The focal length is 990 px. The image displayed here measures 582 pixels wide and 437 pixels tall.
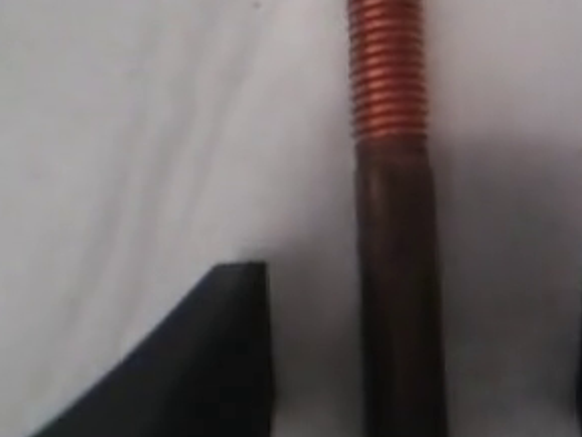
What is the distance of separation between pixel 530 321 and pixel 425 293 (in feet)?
0.048

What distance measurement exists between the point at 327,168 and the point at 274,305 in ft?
0.055

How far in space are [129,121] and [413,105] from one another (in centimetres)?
3.4

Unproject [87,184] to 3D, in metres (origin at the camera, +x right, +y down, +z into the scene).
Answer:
(-0.024, -0.004, 0.122)

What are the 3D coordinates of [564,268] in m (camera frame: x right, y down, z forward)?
(0.032, 0.006, 0.116)

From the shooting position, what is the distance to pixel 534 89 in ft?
0.378

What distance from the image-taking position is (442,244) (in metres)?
0.117

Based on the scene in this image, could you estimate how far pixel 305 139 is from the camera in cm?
11.9

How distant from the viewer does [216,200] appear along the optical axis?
120mm

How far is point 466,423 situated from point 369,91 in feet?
0.131

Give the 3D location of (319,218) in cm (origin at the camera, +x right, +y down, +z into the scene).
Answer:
(0.3, 0.0, 11.9)

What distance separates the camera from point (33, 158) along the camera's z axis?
12.3 centimetres

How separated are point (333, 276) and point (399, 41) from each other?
29mm

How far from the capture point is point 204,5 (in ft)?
0.391

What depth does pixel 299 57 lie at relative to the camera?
118 mm

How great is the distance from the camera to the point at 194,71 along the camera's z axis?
0.393 feet

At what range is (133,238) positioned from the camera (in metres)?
0.122

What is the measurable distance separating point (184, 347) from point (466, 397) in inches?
1.47
